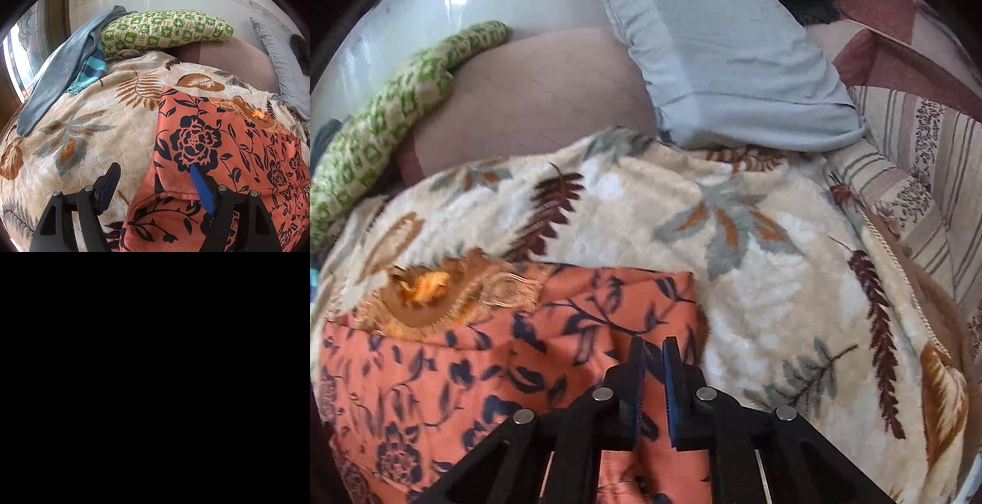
Question: Does the cream leaf-pattern blanket near (93,125) sit beyond the 300 mm mark from the camera? Answer yes or no.
Answer: No

Question: Which is further off, the spot at (202,157) or the striped teal sleeve near (90,71)?
Answer: striped teal sleeve near (90,71)

Question: ok so the spot at (247,155) and the spot at (200,82), which one is further away from the camera in this shot
Answer: spot at (200,82)

Question: Which is at less depth: the spot at (102,152) or the spot at (131,215)?
Answer: spot at (131,215)

Question: Compared to the spot at (93,155), how much farther from the lens is the spot at (165,49) (mm)? No need to be exact.
Answer: 227

Question: Kindly provide the distance between the striped teal sleeve near (90,71) and the spot at (93,155). Give it in mm. No need to be exact.
Answer: 281

